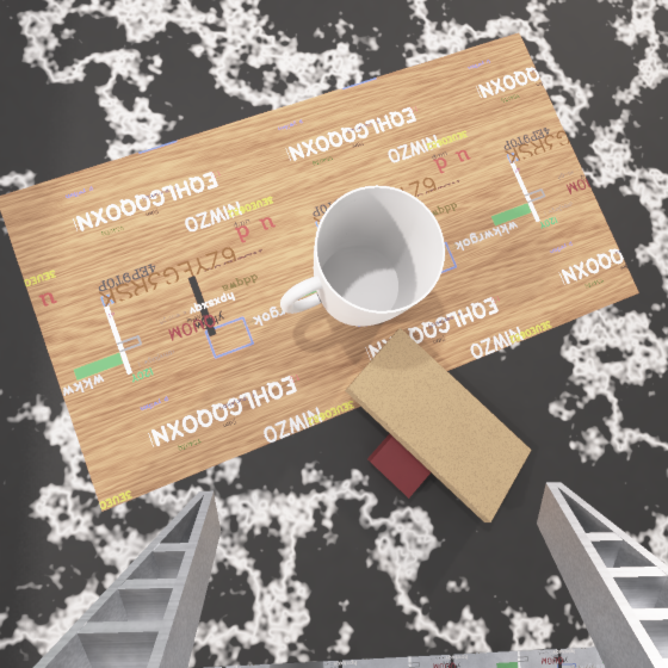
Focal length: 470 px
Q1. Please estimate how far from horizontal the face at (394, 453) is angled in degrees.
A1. roughly 0°

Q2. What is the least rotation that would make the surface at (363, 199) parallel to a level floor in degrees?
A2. roughly 89°

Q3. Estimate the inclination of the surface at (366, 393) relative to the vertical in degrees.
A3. roughly 72°

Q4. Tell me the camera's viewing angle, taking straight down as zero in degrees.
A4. roughly 9°

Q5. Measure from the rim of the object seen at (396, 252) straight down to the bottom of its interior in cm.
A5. roughly 11.3 cm

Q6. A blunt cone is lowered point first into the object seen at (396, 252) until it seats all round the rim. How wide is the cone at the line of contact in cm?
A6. roughly 9.0 cm

